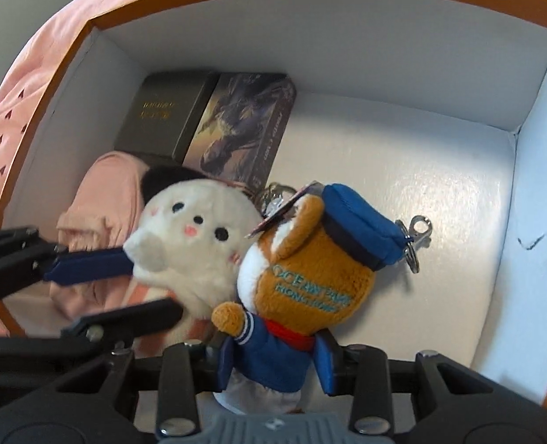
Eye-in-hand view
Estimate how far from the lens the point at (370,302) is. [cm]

17.7 cm

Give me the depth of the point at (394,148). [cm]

19.6 cm

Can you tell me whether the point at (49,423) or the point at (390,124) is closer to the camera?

The point at (49,423)

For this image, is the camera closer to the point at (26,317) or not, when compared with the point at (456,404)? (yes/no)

No

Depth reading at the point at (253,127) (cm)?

21.1 cm

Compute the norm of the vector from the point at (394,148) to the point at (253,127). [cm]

9.1 cm

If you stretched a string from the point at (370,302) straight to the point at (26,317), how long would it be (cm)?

21.0 cm

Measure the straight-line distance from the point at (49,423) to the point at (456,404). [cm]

8.6 cm

